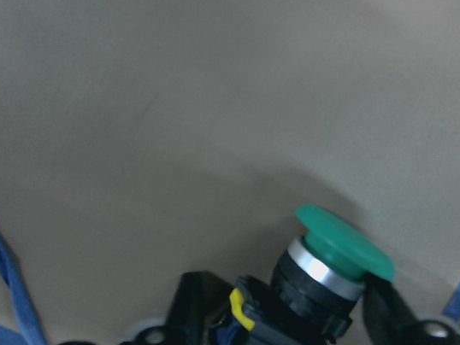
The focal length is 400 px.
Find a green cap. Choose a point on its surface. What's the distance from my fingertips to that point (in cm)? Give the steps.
Where the fingertips would meet: at (281, 290), depth ≈ 16.0 cm
Green cap: at (347, 253), depth ≈ 12.8 cm
Ahead = object depth - fingertip depth = 12.8 - 16.0 = -3.2 cm
Right of the fingertips ≈ 1.9 cm
Down from the fingertips ≈ -2.4 cm
Straight-line distance = √(ahead² + right² + down²) = √((-3.2)² + 1.9² + (-2.4)²) = 4.4 cm
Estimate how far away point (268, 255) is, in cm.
15.5
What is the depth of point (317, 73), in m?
0.15
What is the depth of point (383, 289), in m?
0.13
